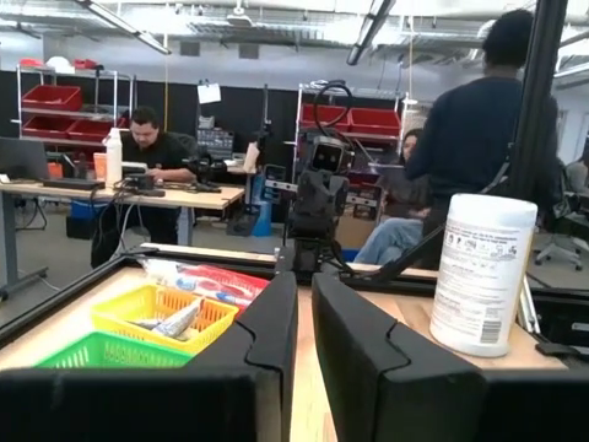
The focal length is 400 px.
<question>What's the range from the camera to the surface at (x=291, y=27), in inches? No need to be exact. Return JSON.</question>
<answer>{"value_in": 187}</answer>
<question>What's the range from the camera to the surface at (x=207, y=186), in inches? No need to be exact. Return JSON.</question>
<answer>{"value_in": 104}</answer>
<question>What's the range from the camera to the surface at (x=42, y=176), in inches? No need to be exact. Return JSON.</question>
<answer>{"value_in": 87}</answer>
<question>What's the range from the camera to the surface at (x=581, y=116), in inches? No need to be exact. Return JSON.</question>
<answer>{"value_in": 194}</answer>
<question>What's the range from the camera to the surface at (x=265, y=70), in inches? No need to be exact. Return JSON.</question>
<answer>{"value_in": 196}</answer>
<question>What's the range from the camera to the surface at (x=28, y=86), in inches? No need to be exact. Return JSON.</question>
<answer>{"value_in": 179}</answer>
